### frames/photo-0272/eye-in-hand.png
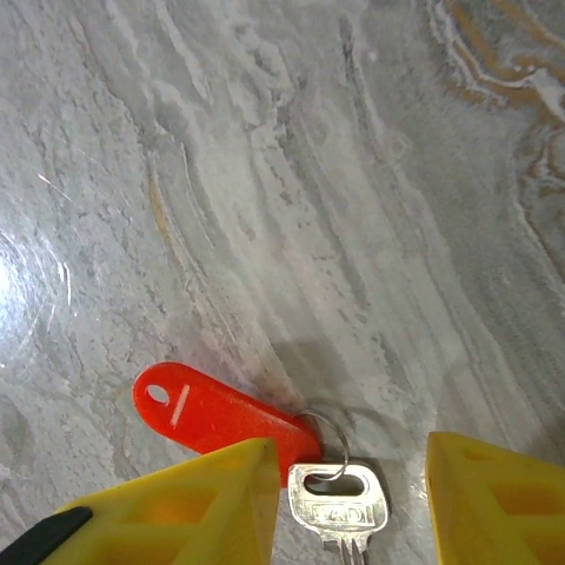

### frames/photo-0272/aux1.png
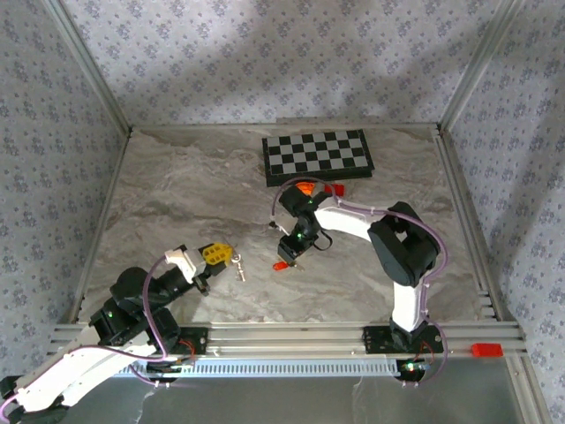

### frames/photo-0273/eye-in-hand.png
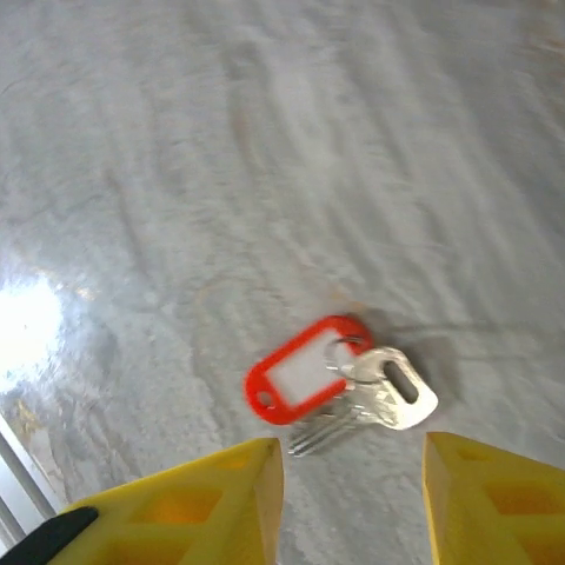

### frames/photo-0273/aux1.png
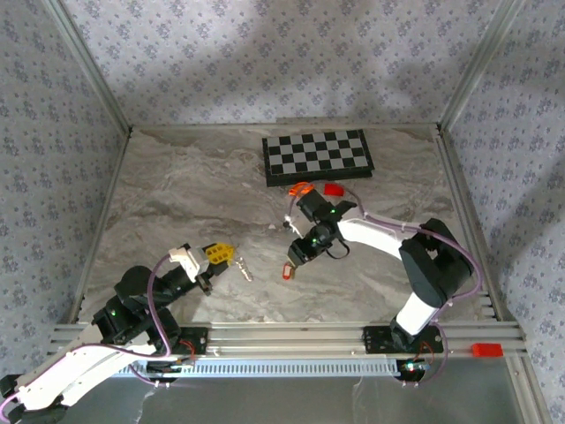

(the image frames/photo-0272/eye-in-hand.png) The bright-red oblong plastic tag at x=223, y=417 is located 1.4 in from the end effector's fingertips.
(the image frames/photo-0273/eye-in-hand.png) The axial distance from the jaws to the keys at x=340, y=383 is 1.7 in.
